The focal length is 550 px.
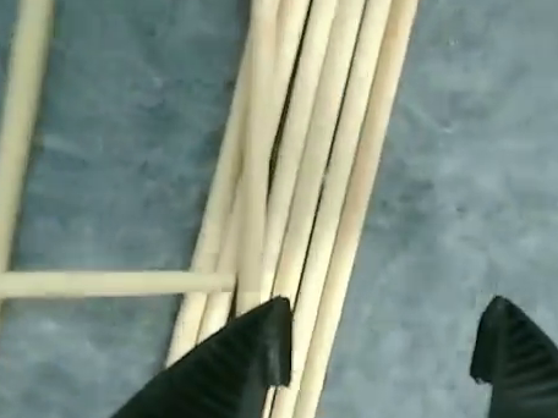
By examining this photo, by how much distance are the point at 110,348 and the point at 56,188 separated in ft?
0.132

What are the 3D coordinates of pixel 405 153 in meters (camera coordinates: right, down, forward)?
(0.031, -0.014, 0.131)

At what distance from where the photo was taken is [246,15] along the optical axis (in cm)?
12.5

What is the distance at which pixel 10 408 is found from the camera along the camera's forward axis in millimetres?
140

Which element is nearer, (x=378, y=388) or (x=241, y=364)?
(x=241, y=364)

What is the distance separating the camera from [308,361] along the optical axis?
139mm

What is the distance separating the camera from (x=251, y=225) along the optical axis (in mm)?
130

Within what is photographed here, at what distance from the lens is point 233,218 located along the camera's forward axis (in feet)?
0.431

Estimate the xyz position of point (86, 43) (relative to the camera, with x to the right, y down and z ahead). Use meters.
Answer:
(-0.042, -0.036, 0.126)

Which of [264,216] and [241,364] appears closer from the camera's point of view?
[241,364]

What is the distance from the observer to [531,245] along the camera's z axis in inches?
5.38

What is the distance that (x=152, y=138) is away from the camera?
129 mm

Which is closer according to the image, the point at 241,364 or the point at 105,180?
the point at 241,364

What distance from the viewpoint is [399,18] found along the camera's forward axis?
0.403ft

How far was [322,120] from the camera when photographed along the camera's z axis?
0.419ft

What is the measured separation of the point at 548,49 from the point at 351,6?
49 mm

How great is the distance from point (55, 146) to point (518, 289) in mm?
117

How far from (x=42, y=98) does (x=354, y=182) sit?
72 mm

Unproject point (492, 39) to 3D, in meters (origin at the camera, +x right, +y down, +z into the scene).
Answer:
(0.051, -0.040, 0.127)

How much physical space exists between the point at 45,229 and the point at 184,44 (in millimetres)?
53
